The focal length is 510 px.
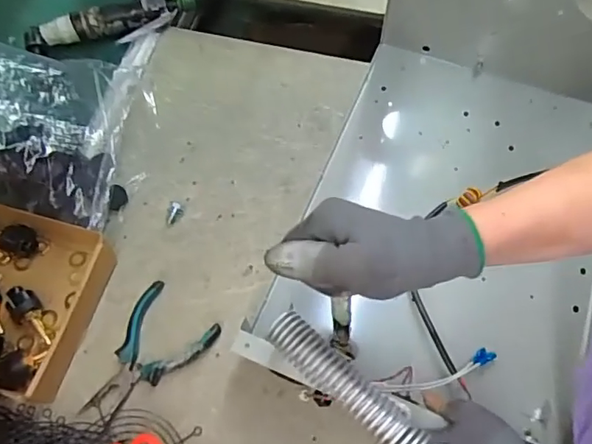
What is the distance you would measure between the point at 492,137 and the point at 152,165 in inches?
16.85

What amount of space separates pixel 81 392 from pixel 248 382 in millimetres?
174

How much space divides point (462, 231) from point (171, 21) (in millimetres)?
597

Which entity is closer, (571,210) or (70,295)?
(571,210)

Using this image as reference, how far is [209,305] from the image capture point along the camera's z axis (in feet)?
1.871

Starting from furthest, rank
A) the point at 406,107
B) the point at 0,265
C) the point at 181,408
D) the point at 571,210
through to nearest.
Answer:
the point at 406,107 → the point at 0,265 → the point at 181,408 → the point at 571,210

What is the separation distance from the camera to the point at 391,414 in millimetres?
382

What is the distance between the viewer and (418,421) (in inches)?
17.19

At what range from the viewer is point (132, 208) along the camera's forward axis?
0.619 meters

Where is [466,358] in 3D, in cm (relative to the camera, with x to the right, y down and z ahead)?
(17.7, 14.2, 53.6)

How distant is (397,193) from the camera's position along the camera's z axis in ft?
1.987

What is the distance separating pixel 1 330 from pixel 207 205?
258mm

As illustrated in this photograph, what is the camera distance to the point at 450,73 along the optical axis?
26.54 inches

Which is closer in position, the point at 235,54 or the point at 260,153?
the point at 260,153

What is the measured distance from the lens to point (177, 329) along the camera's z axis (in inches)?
21.99

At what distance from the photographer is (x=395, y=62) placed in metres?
0.682

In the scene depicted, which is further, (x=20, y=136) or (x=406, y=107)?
(x=406, y=107)

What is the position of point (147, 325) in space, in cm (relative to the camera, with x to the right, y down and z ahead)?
(-16.1, 11.3, 55.9)

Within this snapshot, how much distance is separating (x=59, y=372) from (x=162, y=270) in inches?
5.77

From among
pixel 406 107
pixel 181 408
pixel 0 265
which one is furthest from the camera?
pixel 406 107

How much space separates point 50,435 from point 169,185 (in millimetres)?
297

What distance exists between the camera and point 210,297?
1.884ft

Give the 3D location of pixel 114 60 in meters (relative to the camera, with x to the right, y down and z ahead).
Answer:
(-0.261, -0.233, 0.728)
